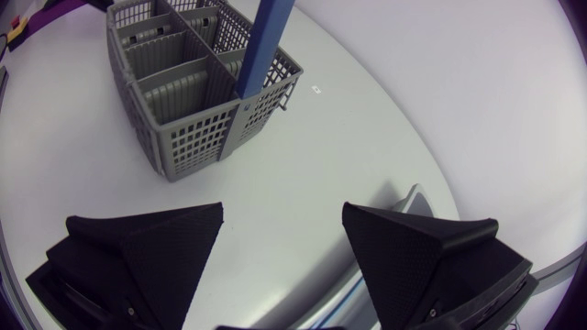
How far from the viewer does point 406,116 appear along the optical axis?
538 mm

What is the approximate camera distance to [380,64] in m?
0.52

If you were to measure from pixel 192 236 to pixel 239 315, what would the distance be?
0.17m

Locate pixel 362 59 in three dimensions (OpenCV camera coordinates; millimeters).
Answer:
(233, -286, 549)

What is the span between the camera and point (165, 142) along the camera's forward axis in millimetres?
124

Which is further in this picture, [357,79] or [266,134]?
[357,79]

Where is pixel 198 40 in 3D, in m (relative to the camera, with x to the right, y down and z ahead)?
(-0.080, -0.105, 0.160)

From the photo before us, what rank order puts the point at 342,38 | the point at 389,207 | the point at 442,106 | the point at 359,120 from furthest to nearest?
1. the point at 342,38
2. the point at 442,106
3. the point at 359,120
4. the point at 389,207

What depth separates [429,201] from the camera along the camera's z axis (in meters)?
0.30

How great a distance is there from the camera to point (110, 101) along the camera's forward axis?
0.677ft

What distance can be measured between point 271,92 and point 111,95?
237 mm

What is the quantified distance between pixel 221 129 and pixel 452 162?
2.099ft

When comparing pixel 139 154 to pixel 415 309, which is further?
pixel 139 154

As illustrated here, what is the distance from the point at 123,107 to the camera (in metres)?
0.21

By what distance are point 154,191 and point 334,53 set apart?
51.6cm

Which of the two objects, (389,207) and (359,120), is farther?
(359,120)

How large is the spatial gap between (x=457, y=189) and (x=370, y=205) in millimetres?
450

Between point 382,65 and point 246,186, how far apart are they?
1.710 ft

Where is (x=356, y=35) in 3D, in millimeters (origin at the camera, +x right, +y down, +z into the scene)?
(212, -355, 522)

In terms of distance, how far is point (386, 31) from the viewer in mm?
456

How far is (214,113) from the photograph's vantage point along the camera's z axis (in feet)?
0.45

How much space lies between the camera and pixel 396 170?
15.18 inches

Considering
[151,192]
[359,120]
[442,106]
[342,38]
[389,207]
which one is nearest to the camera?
[151,192]
